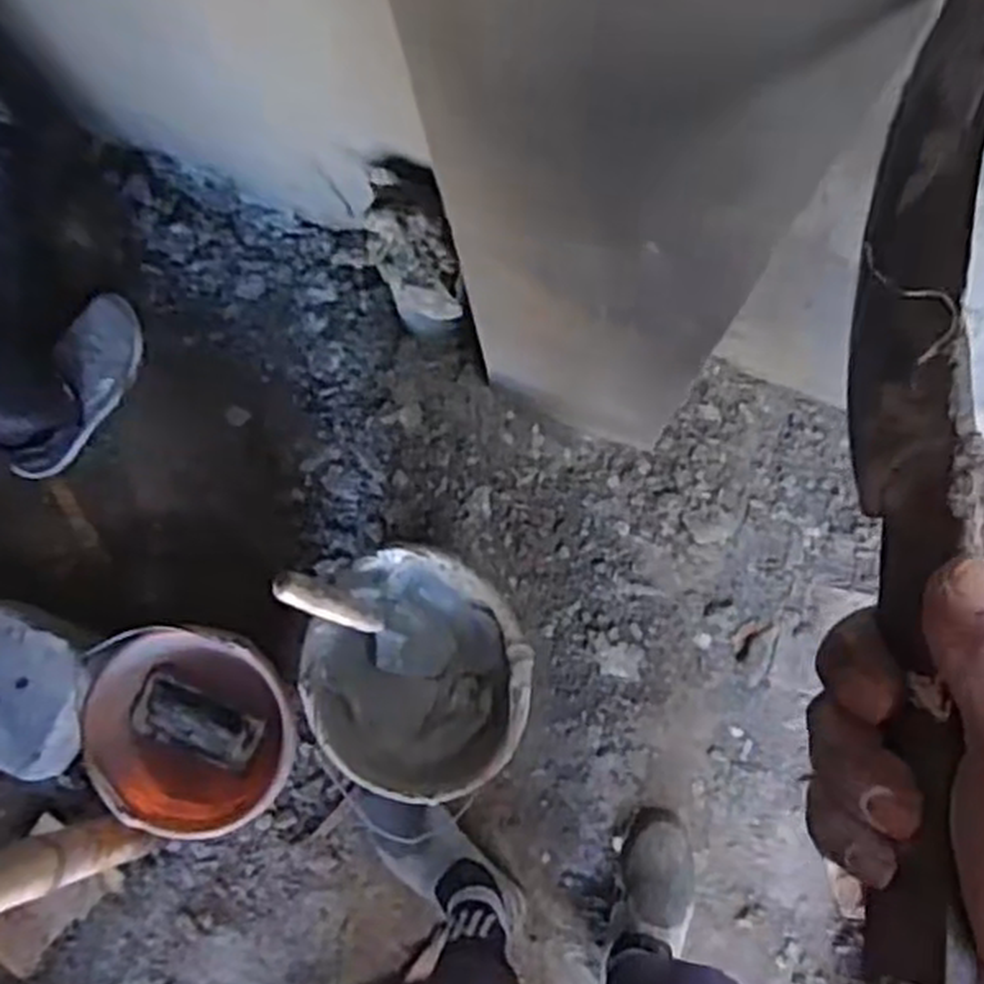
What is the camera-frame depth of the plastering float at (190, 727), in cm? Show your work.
Edge pixels: (137, 695), (254, 754)
Actual size across the view ≈ 15.9 cm
Apparent size = sqrt((254 - 137)^2 + (754 - 695)^2) = 131 px
Focal length ≈ 920 px
Distance from the camera = focal length * actual size / apparent size = 920 * 15.9 / 131 = 111.7 cm
